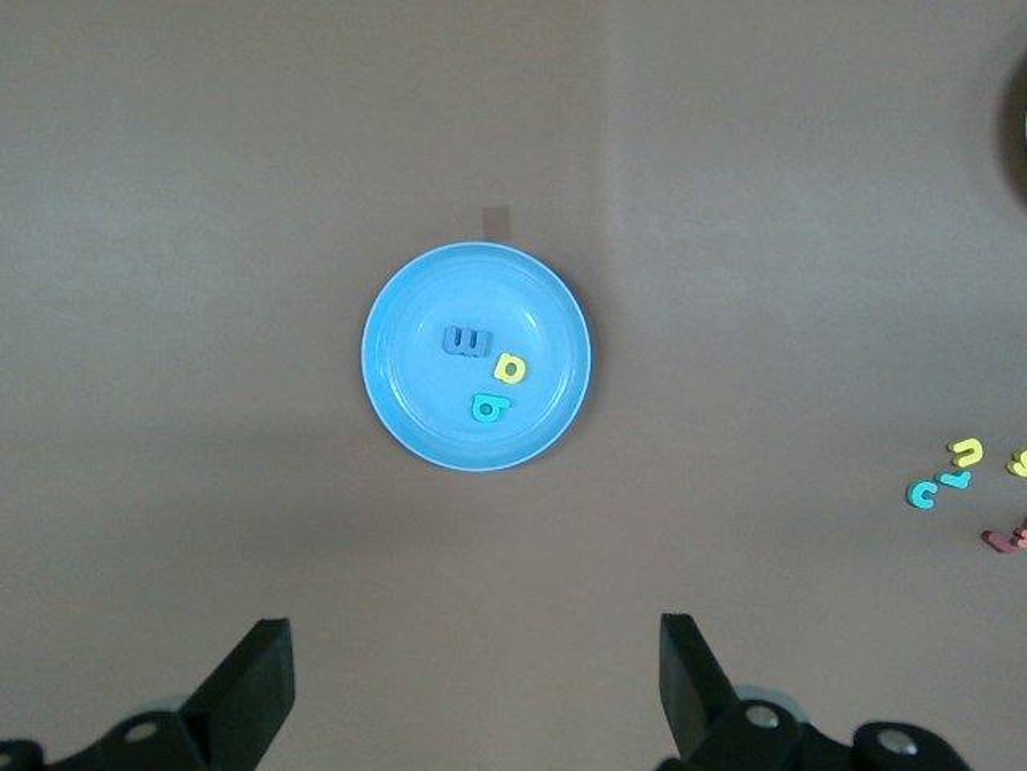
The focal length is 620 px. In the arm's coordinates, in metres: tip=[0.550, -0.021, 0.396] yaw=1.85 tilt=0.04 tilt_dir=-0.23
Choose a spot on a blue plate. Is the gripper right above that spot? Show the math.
Blue plate: pixel (475, 352)
Spot straight below the gripper: (515, 409)
Offset right in the image ~ -0.034 m
Offset up in the image ~ 0.051 m
Image right, in the arm's axes = (cos(yaw), sin(yaw)) = (cos(1.85), sin(1.85)) = (-0.276, 0.961)
Image up, in the arm's axes = (-sin(yaw), cos(yaw)) = (-0.961, -0.276)
Move = offset right * image right + offset up * image up = -0.034 * (-0.276, 0.961) + 0.051 * (-0.961, -0.276) = (-0.040, -0.047) m
New position = tip + move = (0.550, -0.021) + (-0.040, -0.047) = (0.510, -0.068) m
Distance to move = sqrt((-0.040)**2 + (-0.047)**2) = 0.062 m
Lined up (within 0.02 m)? 0.062 >= 0.02, so no
